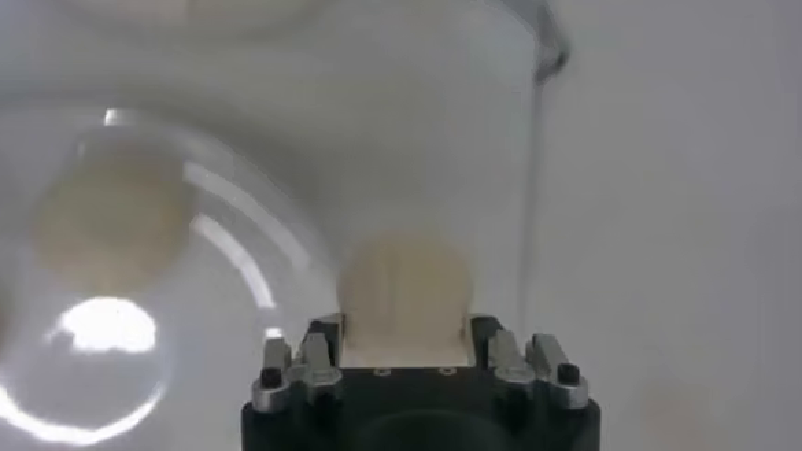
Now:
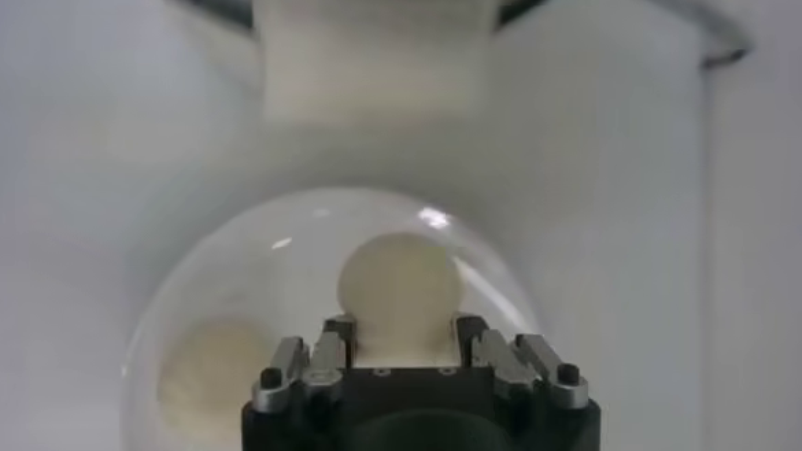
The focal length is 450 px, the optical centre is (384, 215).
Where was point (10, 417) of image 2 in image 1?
out of view
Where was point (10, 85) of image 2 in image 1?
out of view
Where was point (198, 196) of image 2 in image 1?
out of view
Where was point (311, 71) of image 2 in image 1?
out of view
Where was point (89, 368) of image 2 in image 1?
out of view
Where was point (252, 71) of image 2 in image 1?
out of view
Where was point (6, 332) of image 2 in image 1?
out of view
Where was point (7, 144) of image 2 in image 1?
out of view
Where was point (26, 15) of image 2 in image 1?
out of view
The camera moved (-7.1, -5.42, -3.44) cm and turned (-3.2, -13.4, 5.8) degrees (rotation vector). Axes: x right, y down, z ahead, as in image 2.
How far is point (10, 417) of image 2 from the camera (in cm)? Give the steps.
Match in image 1: out of view, so can't triangulate
Depth ≈ 30.9 cm
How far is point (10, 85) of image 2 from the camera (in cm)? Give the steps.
Match in image 1: out of view, so can't triangulate
Depth ≈ 30.9 cm
